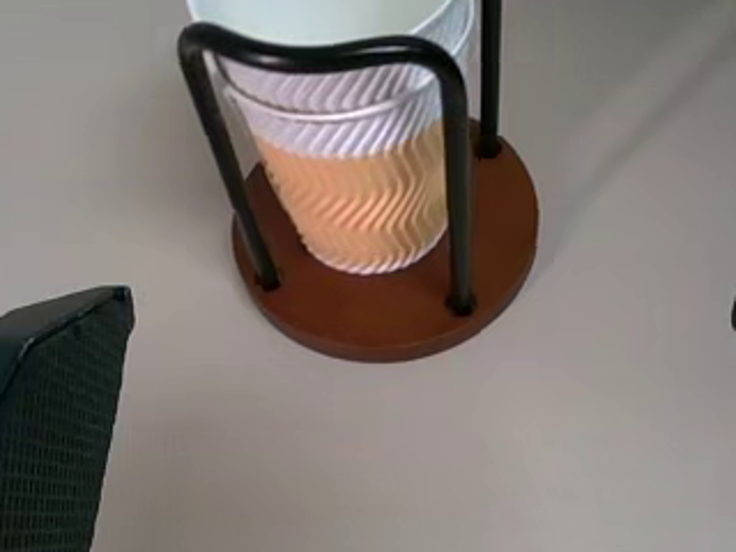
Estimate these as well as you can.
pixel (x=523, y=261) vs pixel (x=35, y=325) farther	pixel (x=523, y=261)
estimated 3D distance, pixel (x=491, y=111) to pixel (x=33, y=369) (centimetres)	24.1
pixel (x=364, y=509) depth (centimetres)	26.9
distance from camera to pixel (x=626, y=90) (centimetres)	33.8
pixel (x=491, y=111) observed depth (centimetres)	29.8
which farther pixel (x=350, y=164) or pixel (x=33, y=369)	pixel (x=350, y=164)
